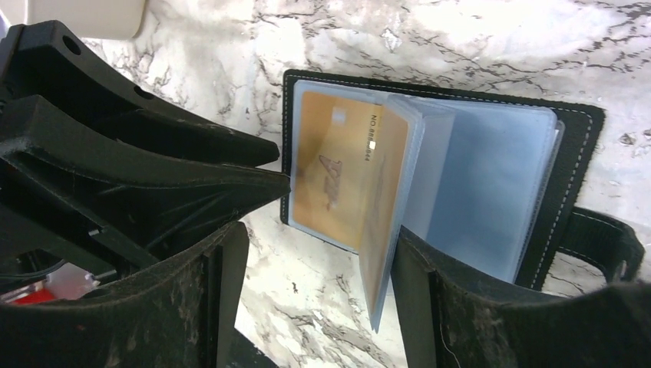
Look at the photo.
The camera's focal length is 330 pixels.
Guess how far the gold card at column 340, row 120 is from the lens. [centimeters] Roughly 18.2 cm.
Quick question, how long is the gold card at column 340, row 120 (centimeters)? It's about 8.3 cm long.
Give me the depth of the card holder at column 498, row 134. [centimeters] About 14.0 cm from the camera.
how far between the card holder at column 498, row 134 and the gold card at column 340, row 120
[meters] Best guess: 0.079 m.
